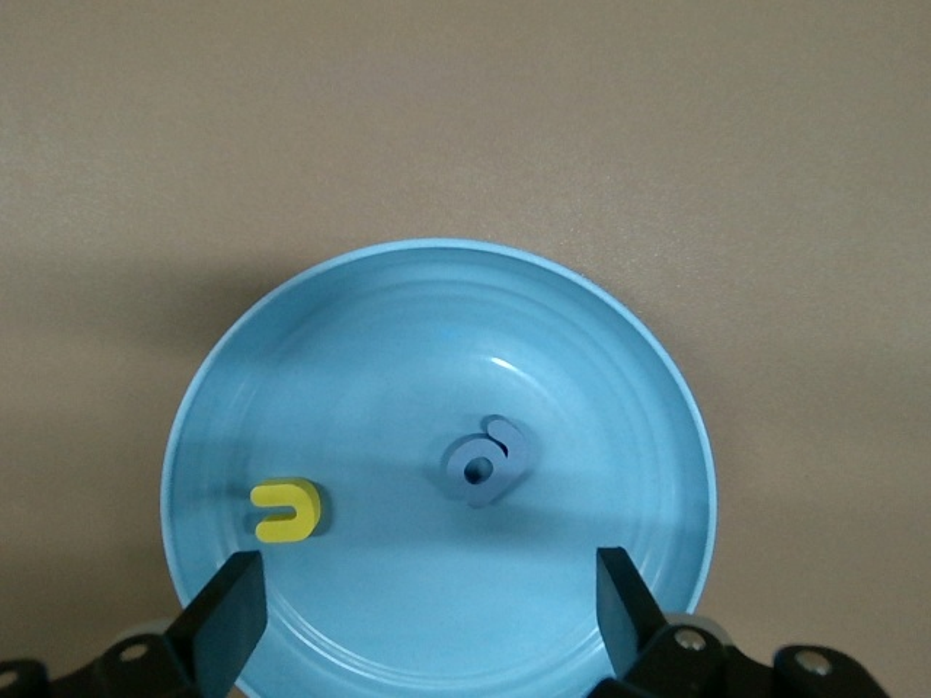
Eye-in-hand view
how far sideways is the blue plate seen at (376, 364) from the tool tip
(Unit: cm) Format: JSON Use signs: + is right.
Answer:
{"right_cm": -2}
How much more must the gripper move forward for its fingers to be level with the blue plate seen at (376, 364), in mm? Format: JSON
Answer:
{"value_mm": 53}
